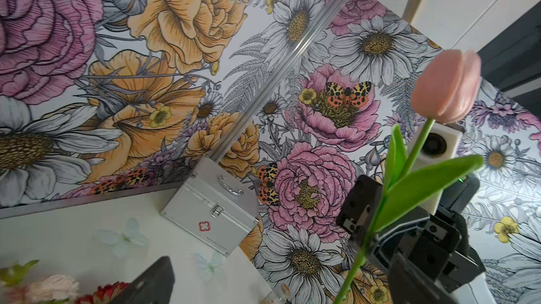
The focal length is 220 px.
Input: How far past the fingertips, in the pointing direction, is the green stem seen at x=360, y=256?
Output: approximately 49 mm
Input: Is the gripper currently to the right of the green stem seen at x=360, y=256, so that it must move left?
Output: no
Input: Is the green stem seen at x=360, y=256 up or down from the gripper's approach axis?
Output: down
